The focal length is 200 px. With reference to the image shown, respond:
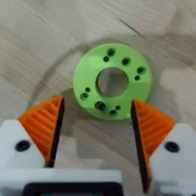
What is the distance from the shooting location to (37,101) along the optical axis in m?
0.25

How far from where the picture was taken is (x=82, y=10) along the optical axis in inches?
8.84

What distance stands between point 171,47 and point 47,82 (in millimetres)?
152

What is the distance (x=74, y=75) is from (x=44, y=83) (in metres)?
0.04

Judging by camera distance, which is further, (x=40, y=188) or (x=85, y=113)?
(x=85, y=113)

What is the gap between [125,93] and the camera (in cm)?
22.3

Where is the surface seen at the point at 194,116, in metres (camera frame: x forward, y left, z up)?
(0.244, -0.116, -0.023)

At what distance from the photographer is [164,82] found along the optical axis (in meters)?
0.24

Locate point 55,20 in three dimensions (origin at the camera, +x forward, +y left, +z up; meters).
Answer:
(0.228, 0.050, 0.090)

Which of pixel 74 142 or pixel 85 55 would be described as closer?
pixel 85 55

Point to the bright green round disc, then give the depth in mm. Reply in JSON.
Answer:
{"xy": [112, 80], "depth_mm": 238}

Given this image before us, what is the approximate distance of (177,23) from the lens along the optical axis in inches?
8.77

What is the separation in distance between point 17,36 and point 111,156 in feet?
0.62

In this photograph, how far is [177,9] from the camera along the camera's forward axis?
220 millimetres

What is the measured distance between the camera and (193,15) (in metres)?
0.22

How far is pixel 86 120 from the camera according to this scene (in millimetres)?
251

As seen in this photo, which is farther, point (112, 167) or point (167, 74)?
point (112, 167)
